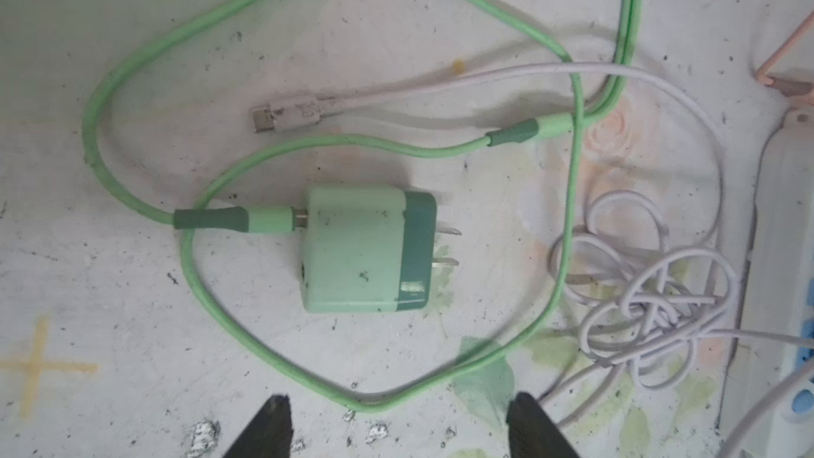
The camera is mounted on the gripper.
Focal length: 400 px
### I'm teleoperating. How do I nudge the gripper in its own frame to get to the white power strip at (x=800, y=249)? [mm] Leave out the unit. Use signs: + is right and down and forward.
[+229, +40, +124]

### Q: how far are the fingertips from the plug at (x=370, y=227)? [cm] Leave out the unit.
5.7

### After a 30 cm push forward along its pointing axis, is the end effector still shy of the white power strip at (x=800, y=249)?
No.

